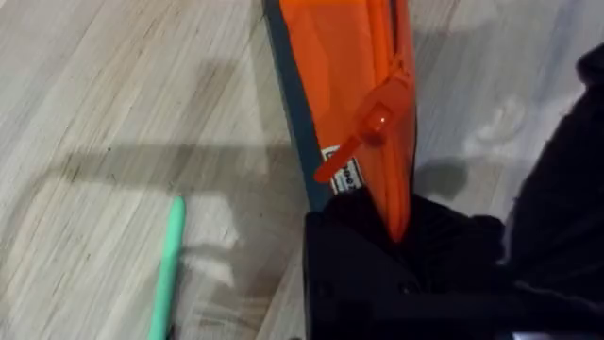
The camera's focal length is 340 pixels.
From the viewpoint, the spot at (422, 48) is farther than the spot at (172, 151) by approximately 5.2 cm.
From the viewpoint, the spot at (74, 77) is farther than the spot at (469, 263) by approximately 8.0 cm.
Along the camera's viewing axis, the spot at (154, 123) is 22.3 cm out.
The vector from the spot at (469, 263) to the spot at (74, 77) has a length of 24.1 cm.
